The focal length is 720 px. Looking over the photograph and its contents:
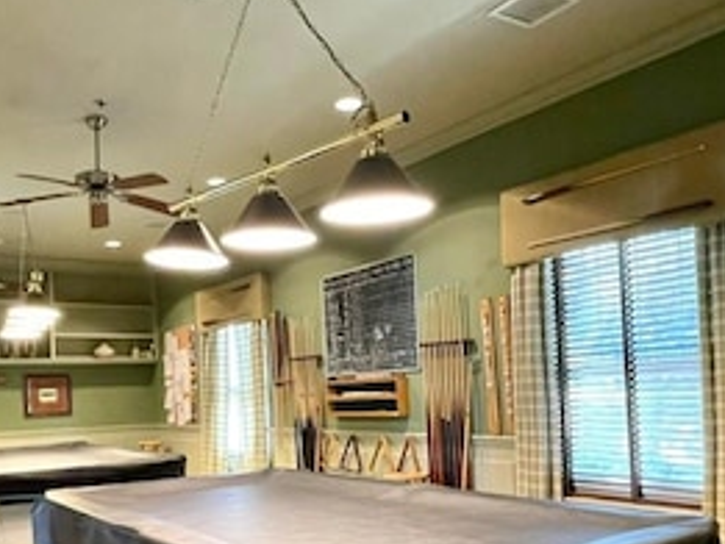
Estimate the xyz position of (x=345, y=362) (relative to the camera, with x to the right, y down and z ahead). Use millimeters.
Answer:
(-158, 764, 5742)

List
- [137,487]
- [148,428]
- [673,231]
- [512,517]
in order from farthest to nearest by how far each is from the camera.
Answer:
[148,428]
[673,231]
[137,487]
[512,517]

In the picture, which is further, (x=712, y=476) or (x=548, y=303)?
(x=548, y=303)

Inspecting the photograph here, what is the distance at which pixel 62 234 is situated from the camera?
722cm

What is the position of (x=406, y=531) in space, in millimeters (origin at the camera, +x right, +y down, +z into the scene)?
(137, 853, 2255)

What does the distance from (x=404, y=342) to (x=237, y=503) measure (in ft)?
8.61

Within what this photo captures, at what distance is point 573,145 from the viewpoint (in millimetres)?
4359

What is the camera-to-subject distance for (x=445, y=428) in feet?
15.6

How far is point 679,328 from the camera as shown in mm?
3820

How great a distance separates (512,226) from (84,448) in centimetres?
460

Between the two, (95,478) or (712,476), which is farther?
(95,478)

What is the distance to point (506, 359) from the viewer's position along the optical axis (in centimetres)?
449

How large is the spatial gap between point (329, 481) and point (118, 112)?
98.9 inches

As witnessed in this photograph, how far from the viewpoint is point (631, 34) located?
396cm

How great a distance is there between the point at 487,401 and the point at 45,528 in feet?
9.09

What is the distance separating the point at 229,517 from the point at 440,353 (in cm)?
268

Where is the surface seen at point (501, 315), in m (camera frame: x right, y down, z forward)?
(0.83, 0.31, 4.55)

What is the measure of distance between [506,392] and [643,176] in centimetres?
143

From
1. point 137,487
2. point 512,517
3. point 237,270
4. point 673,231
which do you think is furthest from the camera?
point 237,270

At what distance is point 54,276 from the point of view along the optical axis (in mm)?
8562

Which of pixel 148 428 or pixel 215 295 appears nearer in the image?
pixel 215 295

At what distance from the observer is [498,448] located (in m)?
4.48

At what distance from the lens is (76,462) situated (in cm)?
490
